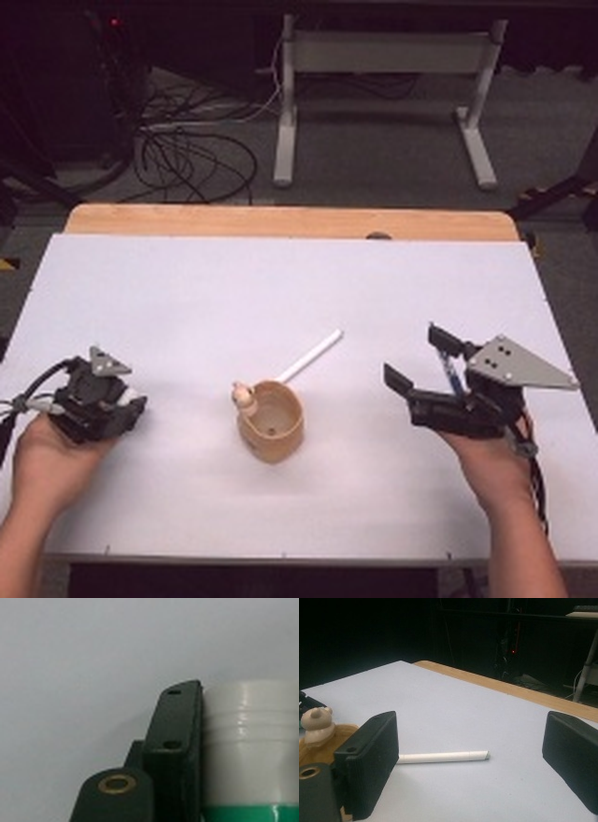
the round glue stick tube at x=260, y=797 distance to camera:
8.0 cm
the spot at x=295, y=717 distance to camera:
8.8 cm
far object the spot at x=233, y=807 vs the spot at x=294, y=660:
the spot at x=294, y=660
